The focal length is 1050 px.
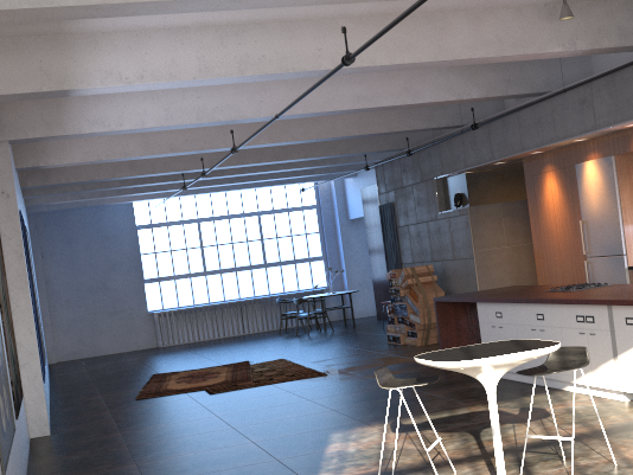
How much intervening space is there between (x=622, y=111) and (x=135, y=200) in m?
14.5

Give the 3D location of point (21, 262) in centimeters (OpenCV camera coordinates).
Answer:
(-343, 30, 1242)

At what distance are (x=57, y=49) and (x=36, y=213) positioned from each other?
16.0 meters

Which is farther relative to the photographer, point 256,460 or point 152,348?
point 152,348

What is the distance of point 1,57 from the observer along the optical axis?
9.60m

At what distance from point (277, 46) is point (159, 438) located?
419 cm

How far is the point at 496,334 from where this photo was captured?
466 inches

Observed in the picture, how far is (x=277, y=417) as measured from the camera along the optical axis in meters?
11.3

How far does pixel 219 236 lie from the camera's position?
86.1ft

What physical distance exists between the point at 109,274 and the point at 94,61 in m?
16.1

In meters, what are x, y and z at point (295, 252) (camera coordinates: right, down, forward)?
(-0.52, 0.40, 26.71)

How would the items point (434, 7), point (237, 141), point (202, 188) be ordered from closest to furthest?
point (434, 7) < point (237, 141) < point (202, 188)

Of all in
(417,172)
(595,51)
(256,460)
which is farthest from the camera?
(417,172)

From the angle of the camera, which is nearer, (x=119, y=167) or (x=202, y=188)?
(x=119, y=167)

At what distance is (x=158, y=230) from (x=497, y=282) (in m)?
11.7

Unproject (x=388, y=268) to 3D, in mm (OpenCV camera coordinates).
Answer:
(1401, 604, 20427)

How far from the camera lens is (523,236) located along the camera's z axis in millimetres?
16552

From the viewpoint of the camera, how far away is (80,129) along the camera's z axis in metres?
12.6

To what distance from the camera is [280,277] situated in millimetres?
26574

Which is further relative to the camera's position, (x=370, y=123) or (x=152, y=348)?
(x=152, y=348)

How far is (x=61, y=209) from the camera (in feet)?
77.7

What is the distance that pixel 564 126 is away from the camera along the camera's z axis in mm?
13065

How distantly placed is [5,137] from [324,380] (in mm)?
5099
